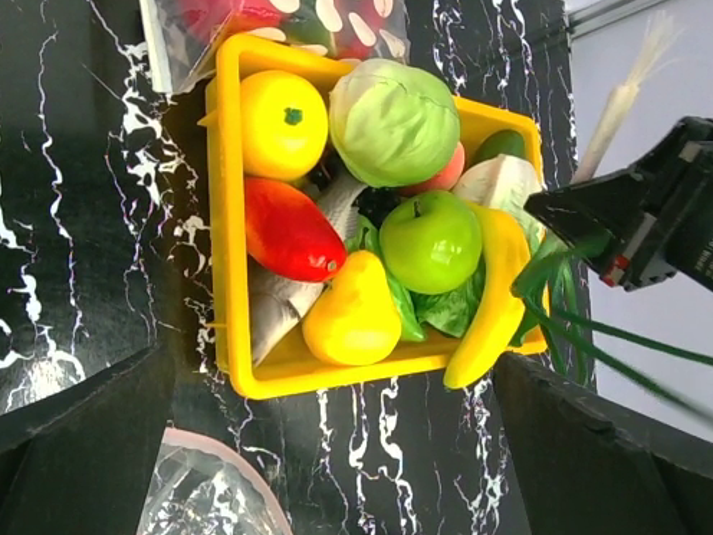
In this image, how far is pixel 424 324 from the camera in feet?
1.63

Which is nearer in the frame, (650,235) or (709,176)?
(709,176)

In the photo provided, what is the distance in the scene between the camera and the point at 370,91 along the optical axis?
385 mm

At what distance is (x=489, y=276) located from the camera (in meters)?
0.45

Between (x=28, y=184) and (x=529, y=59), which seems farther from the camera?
(x=529, y=59)

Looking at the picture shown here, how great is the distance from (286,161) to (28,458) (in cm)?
33.5

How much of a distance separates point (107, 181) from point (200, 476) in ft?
0.72

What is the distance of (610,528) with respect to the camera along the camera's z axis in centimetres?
8.6

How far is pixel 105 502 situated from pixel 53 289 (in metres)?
0.28

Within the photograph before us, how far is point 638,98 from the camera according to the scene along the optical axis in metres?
0.79

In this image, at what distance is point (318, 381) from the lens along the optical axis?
1.316ft

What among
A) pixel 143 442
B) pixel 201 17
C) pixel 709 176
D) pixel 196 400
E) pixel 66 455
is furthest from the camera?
pixel 196 400

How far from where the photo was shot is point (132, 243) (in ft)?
1.26

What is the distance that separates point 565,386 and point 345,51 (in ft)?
1.23

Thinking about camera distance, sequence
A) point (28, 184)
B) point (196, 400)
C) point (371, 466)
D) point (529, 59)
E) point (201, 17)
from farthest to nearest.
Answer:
1. point (529, 59)
2. point (371, 466)
3. point (196, 400)
4. point (201, 17)
5. point (28, 184)

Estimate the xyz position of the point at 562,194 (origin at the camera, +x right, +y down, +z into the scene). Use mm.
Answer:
(136, -48, 375)

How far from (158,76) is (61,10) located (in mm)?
94

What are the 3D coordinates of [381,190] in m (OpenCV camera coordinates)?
(0.021, -0.064, 0.476)

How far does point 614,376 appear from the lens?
811 mm

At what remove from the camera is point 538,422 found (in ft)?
0.39

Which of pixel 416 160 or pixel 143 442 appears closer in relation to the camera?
pixel 143 442

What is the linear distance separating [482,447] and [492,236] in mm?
274

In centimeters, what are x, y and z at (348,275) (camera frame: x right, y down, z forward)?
(-0.6, 0.6, 43.1)
